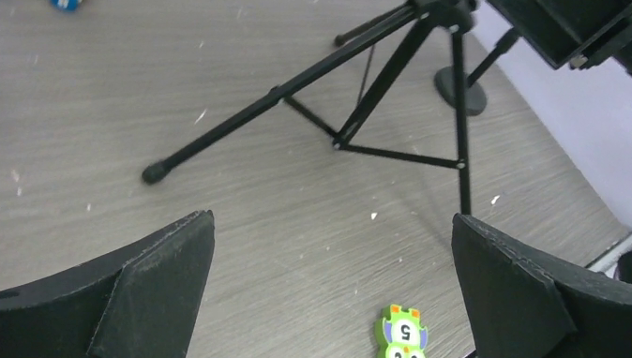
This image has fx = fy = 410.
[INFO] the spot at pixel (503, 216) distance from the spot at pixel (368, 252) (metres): 0.257
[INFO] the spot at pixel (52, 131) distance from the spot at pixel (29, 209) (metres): 0.085
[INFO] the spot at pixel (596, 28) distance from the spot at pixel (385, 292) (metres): 0.319
